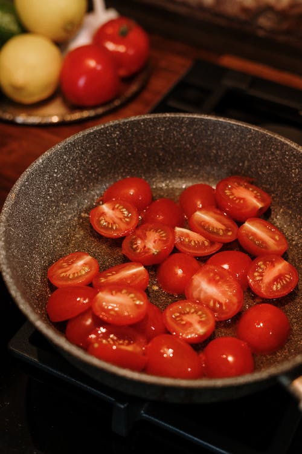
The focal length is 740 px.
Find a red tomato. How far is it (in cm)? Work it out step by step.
Position in the image: (89, 76)
Endpoints: (79, 46), (98, 103)
Span in pixels = sqrt((98 - 79)^2 + (103 - 46)^2) = 60 px
Real span: about 5.3 cm
Distance = focal length * real span / span in pixels = 740 * 5.3 / 60 = 65.4 cm
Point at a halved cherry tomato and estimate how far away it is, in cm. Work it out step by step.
Position in the image: (172, 358)
Endpoints: (145, 348), (202, 369)
Span in pixels = sqrt((202 - 145)^2 + (369 - 348)^2) = 61 px
Real span: about 3.6 cm
Distance = focal length * real span / span in pixels = 740 * 3.6 / 61 = 43.7 cm
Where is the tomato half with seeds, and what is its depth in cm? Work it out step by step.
Position in the image: (118, 346)
Endpoints: (89, 336), (146, 358)
Span in pixels = sqrt((146 - 89)^2 + (358 - 336)^2) = 61 px
Real span: about 3.6 cm
Distance = focal length * real span / span in pixels = 740 * 3.6 / 61 = 43.7 cm
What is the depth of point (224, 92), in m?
0.684
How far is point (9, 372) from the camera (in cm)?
48.6
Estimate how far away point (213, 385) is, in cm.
38.4
